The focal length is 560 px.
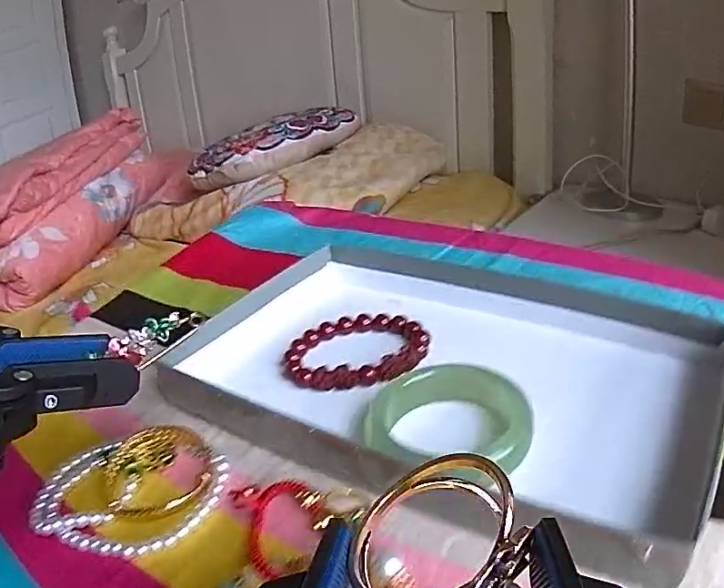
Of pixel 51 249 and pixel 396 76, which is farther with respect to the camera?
pixel 396 76

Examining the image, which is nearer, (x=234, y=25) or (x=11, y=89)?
(x=234, y=25)

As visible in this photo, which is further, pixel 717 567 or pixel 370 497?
pixel 370 497

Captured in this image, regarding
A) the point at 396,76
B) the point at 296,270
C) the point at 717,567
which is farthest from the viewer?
the point at 396,76

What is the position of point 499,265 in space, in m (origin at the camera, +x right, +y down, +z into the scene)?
(0.107, -0.024, 0.433)

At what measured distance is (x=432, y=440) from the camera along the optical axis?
26.2 centimetres

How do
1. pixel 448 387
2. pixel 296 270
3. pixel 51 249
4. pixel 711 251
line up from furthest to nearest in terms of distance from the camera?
pixel 51 249 > pixel 711 251 > pixel 296 270 > pixel 448 387

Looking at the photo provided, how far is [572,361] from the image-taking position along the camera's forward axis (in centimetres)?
30.1

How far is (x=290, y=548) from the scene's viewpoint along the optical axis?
0.712ft

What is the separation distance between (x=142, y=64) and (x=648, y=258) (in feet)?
5.507

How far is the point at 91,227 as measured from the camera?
1.120 m

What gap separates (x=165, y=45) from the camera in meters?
1.593

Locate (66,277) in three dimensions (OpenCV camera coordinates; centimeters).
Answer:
(-62.9, -6.1, 107.9)

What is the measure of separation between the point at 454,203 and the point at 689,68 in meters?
0.525

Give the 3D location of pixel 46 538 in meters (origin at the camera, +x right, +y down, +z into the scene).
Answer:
(-0.169, 0.115, 0.237)

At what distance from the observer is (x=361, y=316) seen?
14.06 inches

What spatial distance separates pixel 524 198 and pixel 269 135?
1.708 ft

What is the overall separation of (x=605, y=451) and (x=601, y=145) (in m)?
0.945

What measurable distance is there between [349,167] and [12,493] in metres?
0.872

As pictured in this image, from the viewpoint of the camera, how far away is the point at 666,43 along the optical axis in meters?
0.864

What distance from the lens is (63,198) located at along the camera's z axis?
1078 mm

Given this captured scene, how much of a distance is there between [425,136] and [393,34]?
24.9 centimetres

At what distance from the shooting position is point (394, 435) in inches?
10.53
